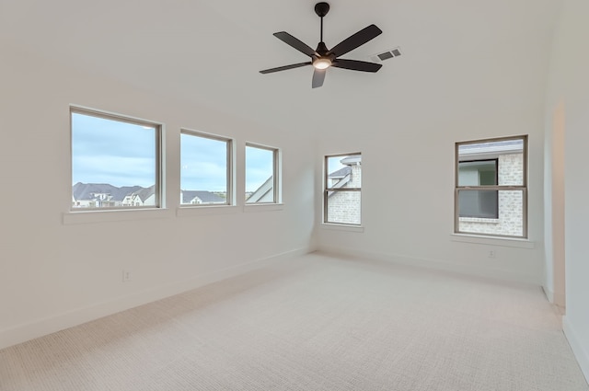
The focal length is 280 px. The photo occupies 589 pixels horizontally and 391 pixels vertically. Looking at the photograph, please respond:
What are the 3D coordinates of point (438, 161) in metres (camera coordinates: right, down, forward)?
(2.40, -0.57, 4.71)

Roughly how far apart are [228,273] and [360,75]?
3.47m

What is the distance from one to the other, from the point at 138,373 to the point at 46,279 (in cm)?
139

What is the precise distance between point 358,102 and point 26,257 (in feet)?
15.0

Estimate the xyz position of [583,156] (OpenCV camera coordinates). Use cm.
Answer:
(216, -29, 212)

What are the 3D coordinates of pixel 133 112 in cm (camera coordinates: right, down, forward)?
(-181, -93, 319)

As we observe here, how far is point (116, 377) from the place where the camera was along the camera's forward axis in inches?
77.5

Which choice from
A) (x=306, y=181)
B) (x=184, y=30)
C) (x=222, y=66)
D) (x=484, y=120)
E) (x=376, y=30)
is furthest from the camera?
(x=306, y=181)

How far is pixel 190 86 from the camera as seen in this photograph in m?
3.54

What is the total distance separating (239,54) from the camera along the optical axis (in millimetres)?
3346

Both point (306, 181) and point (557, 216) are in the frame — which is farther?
point (306, 181)

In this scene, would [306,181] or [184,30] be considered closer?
[184,30]

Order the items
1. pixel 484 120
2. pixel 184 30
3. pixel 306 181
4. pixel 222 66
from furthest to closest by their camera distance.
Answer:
1. pixel 306 181
2. pixel 484 120
3. pixel 222 66
4. pixel 184 30

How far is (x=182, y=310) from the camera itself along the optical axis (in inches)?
121

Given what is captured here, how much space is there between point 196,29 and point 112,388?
3.12 m

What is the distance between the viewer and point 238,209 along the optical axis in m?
4.47

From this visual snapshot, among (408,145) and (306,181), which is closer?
(408,145)

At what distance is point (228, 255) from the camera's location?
4293mm

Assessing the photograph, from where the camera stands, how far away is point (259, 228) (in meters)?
4.85

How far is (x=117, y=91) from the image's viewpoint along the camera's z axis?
120 inches

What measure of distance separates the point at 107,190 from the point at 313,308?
2.62 m

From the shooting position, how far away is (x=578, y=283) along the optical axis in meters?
2.23

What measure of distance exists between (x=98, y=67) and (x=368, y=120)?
4.01 metres
